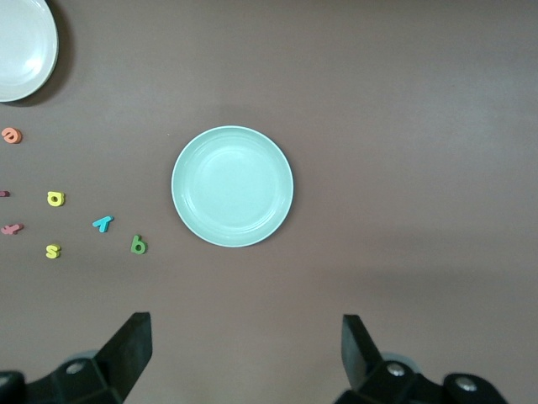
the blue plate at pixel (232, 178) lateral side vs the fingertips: left
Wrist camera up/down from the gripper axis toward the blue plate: up
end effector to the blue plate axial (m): 0.392
